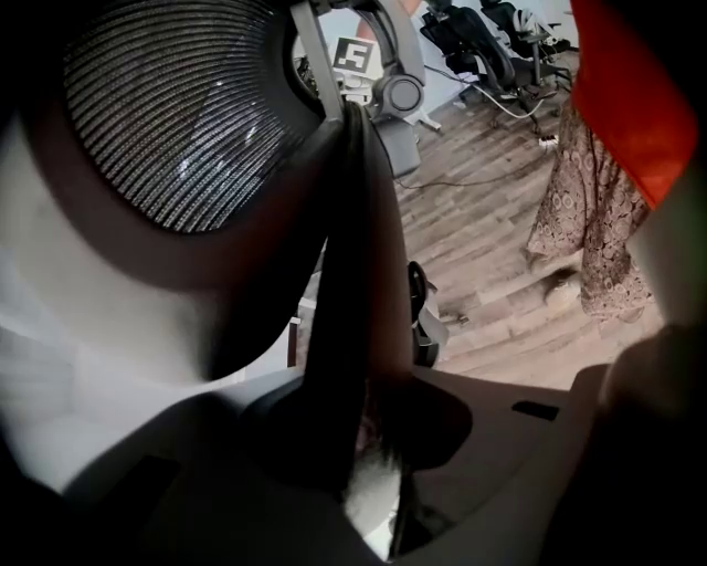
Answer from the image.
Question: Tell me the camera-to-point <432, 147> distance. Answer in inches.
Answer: 54.5 inches

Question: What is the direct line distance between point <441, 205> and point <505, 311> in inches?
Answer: 34.9 inches

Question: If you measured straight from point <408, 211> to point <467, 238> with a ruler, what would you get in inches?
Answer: 23.5 inches

